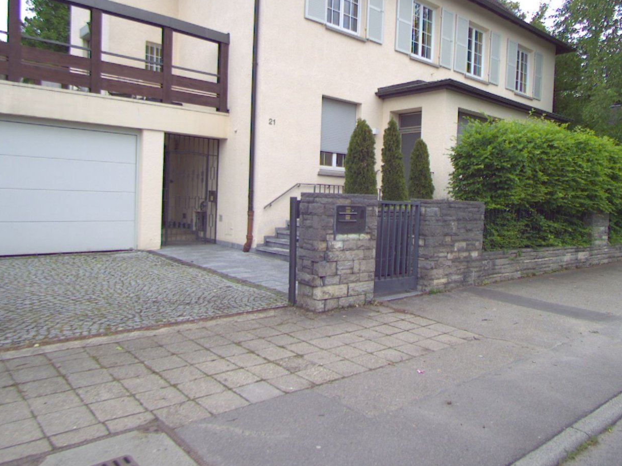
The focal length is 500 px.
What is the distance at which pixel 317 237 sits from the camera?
618cm

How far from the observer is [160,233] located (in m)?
12.9

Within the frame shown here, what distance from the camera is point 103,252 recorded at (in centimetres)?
1052

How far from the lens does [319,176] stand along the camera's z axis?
1219 cm

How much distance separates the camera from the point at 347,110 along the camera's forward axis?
12.9 meters

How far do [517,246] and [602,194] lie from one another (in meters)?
3.12

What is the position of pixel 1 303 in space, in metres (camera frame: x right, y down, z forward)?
(-3.72, 0.81, 6.13)

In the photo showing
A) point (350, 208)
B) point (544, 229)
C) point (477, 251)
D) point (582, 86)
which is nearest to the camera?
point (350, 208)

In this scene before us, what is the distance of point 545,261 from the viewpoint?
1008 cm

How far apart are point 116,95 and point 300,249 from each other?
7909mm

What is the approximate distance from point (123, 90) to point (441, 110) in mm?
7279

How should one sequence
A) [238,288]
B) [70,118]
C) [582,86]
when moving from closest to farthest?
1. [238,288]
2. [70,118]
3. [582,86]

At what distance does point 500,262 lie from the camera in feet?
29.4

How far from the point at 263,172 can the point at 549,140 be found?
5797 mm

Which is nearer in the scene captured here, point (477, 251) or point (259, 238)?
point (477, 251)

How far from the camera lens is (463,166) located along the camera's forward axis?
9146 mm

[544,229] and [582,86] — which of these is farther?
[582,86]

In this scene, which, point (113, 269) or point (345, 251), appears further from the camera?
point (113, 269)

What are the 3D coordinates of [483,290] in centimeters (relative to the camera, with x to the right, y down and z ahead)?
(270, 86, 790)

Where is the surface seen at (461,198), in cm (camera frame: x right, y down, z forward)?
(247, -54, 821)

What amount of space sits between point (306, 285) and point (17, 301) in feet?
11.6

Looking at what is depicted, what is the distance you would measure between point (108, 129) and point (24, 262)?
10.4ft

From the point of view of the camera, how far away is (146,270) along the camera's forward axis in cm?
836
